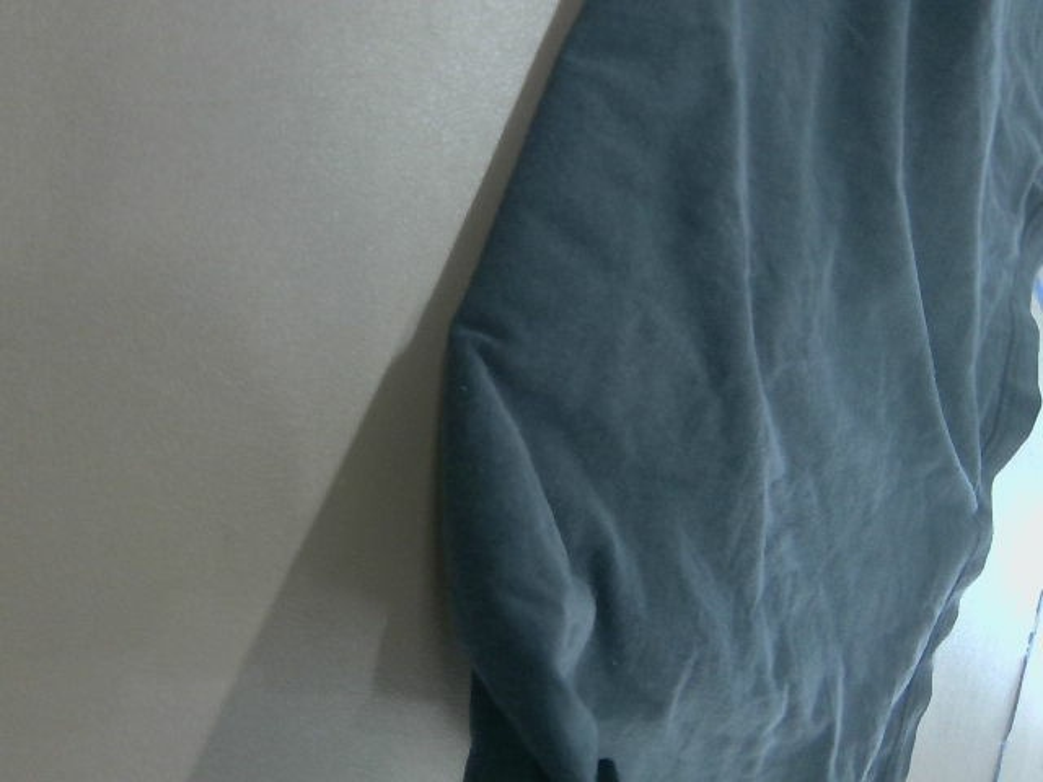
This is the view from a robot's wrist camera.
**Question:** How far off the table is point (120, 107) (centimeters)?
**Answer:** 0.0 centimeters.

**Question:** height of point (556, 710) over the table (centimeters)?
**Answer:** 4.5 centimeters.

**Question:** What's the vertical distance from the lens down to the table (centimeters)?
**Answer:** 14.5 centimeters.

